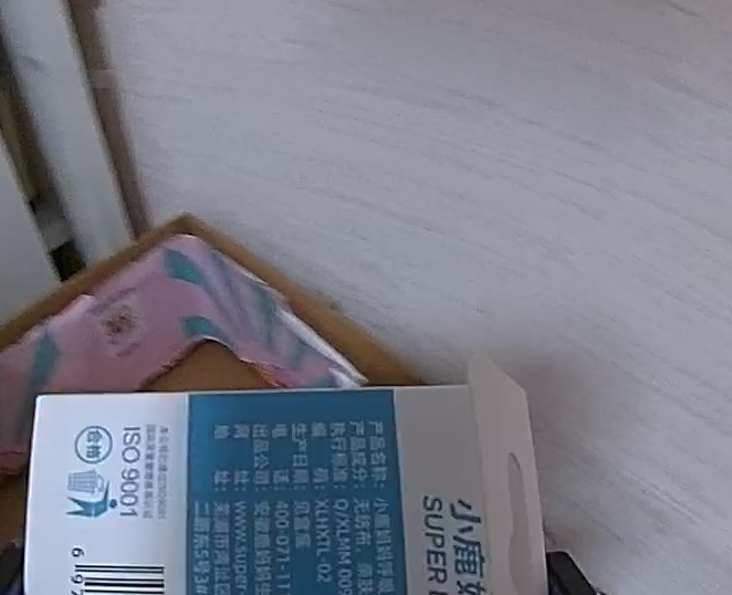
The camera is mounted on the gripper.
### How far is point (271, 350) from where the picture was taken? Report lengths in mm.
354 mm

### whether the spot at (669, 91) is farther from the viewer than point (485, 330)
no

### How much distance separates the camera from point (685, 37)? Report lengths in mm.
148 mm

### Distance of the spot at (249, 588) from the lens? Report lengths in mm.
76 mm

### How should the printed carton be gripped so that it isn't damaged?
Gently by its sides, without crushing it

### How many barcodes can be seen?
One

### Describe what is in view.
A white box with a blue panel of Chinese text is at the bottom of the view, between the dark tips of the gripper. Behind it, a pink and teal plastic-wrapped package lies in a brown open container. The container sits on a pale surface with a wood-grain look, and there are white slats at the upper left.

